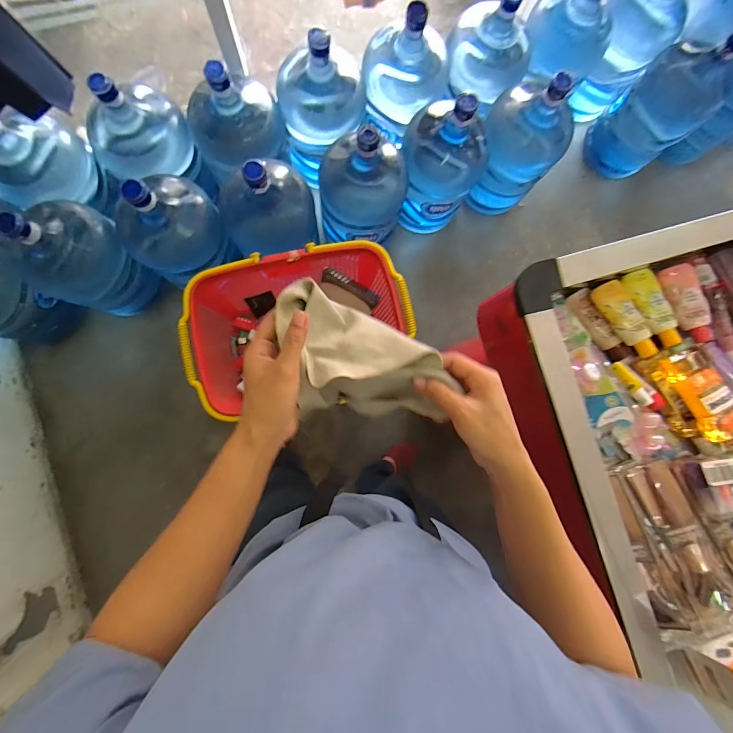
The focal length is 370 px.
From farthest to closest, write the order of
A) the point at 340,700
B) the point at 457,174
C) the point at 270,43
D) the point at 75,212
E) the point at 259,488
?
the point at 270,43 → the point at 457,174 → the point at 75,212 → the point at 259,488 → the point at 340,700

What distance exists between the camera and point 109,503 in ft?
4.39

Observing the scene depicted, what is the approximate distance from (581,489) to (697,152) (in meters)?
1.74

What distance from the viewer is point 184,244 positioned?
3.969ft

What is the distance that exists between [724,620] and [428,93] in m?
1.42

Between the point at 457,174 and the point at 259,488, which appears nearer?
the point at 259,488

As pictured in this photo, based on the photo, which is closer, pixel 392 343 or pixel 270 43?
pixel 392 343

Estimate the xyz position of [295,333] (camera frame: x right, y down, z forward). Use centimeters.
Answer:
(-6.6, -3.0, 34.3)

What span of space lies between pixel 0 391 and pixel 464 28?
184.4 cm

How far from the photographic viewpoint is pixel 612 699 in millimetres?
230

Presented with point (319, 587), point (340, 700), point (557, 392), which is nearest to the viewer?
point (340, 700)

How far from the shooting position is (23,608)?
1.04 m

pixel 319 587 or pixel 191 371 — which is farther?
pixel 191 371

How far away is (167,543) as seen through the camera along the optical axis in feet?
1.01

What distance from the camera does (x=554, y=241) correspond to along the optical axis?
1516 millimetres

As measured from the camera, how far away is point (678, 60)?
1.17 meters

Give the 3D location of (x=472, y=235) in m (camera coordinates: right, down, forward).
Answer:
(0.420, -0.518, 1.468)

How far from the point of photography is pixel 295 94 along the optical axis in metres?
1.09

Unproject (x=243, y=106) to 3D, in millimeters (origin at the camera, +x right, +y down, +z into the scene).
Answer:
(-342, -723, 1032)

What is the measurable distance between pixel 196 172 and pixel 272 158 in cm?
26.5

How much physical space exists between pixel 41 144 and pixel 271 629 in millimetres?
1441

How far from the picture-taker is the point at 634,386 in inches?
22.51

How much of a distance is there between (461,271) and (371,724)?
1467 millimetres
